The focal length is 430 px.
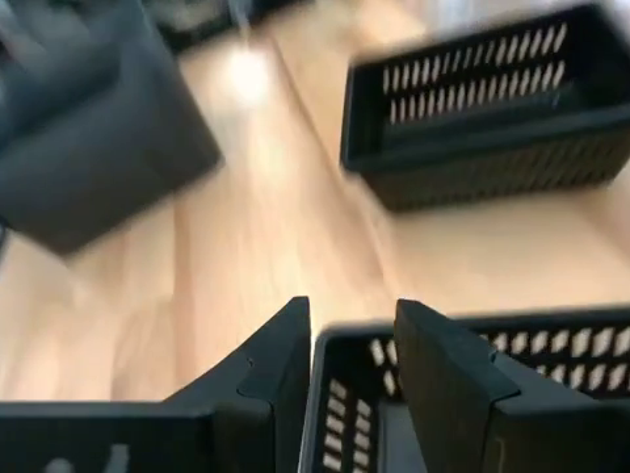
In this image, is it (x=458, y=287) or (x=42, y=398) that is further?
(x=42, y=398)

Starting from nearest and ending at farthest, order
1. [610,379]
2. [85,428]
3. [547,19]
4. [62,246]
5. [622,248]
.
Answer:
[85,428]
[610,379]
[622,248]
[547,19]
[62,246]

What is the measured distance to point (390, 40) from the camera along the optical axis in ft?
1.402

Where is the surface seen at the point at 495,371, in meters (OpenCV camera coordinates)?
(0.029, 0.022, 0.068)

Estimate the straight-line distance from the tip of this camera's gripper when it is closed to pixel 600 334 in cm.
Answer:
10.6

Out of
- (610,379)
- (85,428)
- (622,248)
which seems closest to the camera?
(85,428)

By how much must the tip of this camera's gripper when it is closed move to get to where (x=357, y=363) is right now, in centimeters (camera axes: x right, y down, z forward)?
(0.7, 3.6, 7.7)

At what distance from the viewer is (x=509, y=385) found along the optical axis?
63mm

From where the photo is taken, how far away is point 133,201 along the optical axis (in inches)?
14.38

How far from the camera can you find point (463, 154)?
22.4cm

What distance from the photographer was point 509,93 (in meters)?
0.299

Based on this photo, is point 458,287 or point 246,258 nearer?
point 458,287

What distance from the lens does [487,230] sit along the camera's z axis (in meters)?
0.249

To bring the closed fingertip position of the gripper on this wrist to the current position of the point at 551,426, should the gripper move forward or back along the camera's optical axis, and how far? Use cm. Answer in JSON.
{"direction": "back", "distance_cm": 6.1}

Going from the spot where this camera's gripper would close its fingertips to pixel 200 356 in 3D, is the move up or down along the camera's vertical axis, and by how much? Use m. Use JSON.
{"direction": "down", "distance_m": 0.055}

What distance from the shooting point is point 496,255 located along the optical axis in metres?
0.236

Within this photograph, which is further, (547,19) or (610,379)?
(547,19)

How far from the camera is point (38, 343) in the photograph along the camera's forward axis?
1.047ft

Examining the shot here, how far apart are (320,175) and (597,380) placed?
22.1cm

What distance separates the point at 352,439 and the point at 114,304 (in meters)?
0.219

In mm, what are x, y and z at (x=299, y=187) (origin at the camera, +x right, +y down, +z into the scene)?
(-12, -38, 330)

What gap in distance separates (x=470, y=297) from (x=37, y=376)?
0.295 metres

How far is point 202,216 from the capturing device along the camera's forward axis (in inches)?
13.72

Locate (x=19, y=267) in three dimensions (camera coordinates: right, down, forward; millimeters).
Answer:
(-275, 29, 393)

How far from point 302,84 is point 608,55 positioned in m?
0.267

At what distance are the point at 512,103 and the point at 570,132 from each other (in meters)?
0.112
